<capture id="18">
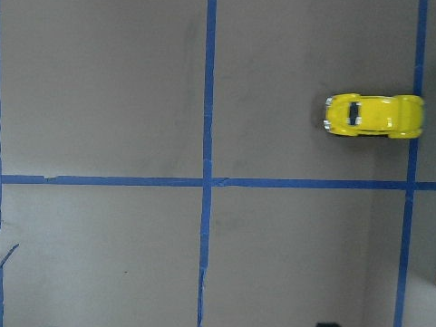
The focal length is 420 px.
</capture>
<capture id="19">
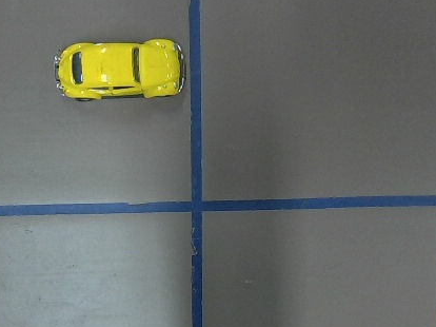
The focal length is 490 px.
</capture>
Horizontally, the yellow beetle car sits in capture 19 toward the left.
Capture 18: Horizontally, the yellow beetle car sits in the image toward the right.
